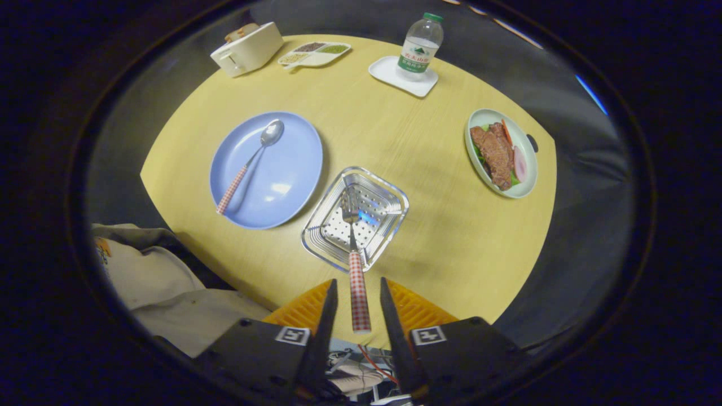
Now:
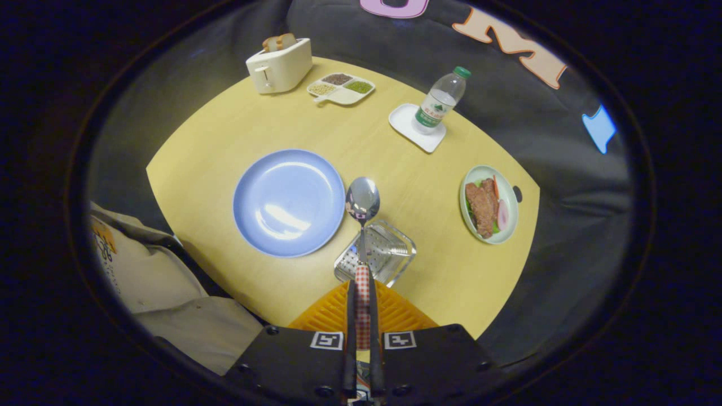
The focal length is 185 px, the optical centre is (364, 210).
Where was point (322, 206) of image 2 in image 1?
[301, 166]
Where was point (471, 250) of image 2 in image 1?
[487, 205]
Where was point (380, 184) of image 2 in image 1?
[366, 134]
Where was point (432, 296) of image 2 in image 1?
[445, 263]
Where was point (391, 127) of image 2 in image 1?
[373, 78]
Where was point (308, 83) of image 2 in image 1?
[279, 57]
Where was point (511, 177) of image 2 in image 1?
[522, 124]
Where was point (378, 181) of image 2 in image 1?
[363, 130]
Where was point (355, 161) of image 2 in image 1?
[334, 114]
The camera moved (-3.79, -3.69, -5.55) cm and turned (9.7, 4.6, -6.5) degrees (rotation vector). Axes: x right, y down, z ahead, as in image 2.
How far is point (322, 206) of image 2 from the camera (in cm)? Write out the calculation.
In image 1: (301, 166)
Lens distortion: too large to triangulate
Depth by eye ~ 32.4 cm
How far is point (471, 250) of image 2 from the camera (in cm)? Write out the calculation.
In image 1: (487, 205)
Lens distortion: too large to triangulate
Depth by eye ~ 33.8 cm
